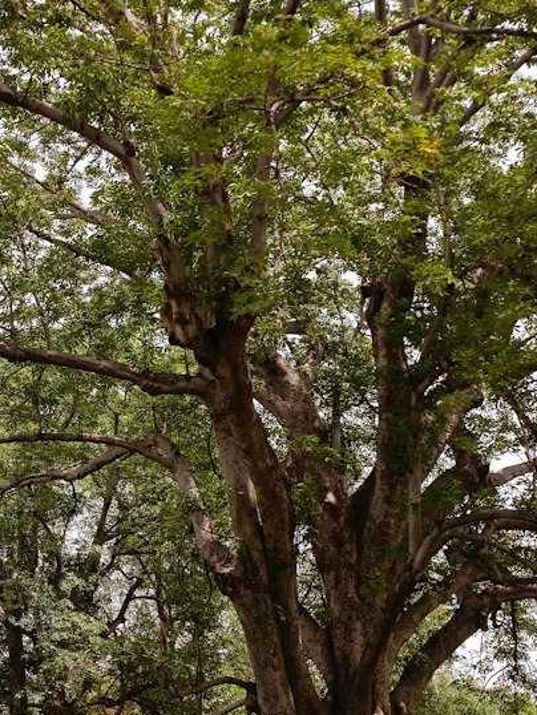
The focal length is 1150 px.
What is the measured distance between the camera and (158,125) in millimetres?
10140

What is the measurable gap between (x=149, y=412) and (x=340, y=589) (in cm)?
654

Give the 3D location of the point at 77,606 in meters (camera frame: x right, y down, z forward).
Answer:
(-3.82, 4.99, 22.91)

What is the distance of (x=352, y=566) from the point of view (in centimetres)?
1387

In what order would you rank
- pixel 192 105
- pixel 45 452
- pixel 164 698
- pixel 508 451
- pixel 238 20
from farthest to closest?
1. pixel 164 698
2. pixel 45 452
3. pixel 508 451
4. pixel 238 20
5. pixel 192 105

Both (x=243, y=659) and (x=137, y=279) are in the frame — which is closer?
(x=137, y=279)

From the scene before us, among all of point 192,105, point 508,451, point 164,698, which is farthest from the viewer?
point 164,698

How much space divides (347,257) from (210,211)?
52.5 inches

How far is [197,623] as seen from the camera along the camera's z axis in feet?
75.7

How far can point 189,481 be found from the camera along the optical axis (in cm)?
1371

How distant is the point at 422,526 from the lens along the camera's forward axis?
13.1 meters

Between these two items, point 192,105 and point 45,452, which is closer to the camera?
point 192,105

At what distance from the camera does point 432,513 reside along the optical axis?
12983mm

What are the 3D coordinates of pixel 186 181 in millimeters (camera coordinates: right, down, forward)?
(-719, -1540, 10146)

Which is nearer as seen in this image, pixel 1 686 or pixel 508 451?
pixel 508 451

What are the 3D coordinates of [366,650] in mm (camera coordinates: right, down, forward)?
(1154, 3471, 13576)

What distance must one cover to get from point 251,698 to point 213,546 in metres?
3.56

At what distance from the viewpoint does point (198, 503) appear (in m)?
13.7

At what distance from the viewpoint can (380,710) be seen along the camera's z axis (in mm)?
13699

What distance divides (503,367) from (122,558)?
54.2 feet

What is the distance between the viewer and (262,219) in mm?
11953

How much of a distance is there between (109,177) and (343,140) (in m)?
4.47

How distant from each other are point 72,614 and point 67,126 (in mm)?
11158
